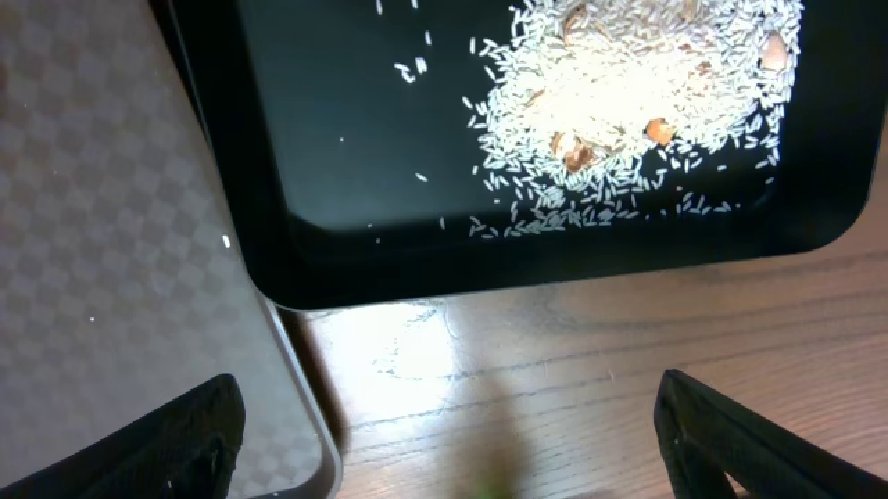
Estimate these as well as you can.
What's the horizontal offset of the black tray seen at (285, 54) from the tool tip in this view (millimeters)? Return JSON. Use signs: + is right.
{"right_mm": -71}
What distance is the black tray from the camera at (millimeters)? Return JSON.
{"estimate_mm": 204}
Tool frame: the black tray's up/down offset from the tool axis (millimeters)? Return JSON. Count up as positive.
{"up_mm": 66}
